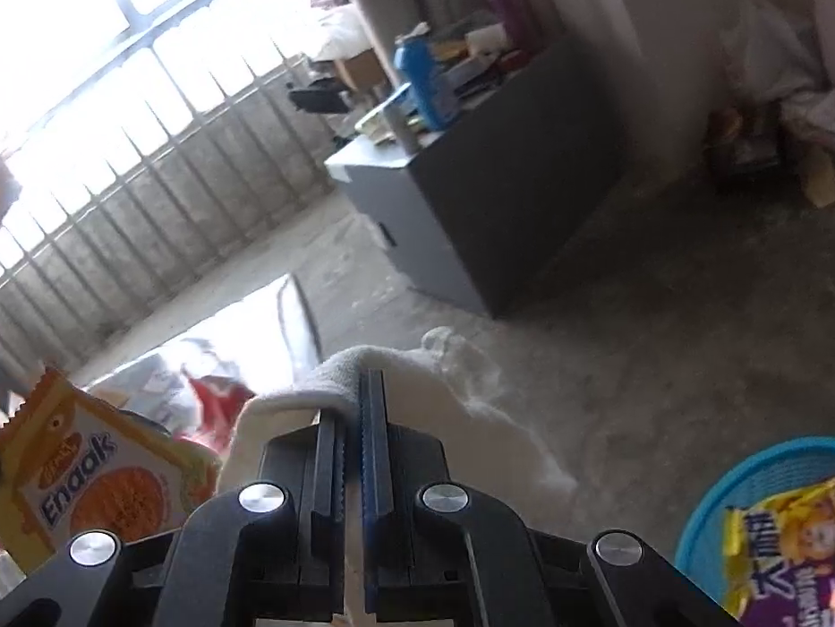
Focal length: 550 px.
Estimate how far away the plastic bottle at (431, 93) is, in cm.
106.7
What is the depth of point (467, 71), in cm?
113.3
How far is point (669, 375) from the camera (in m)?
0.782
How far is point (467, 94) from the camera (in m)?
1.106
